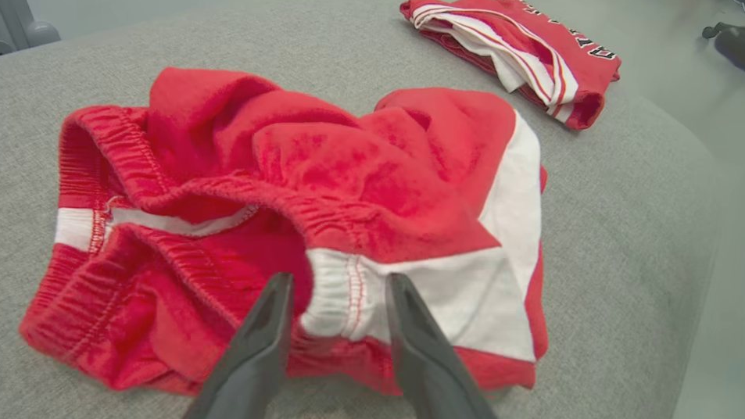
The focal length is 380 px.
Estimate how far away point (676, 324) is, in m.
0.234
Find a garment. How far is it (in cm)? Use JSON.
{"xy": [232, 184], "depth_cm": 12.6}
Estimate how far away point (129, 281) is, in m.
0.140
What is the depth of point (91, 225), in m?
0.157
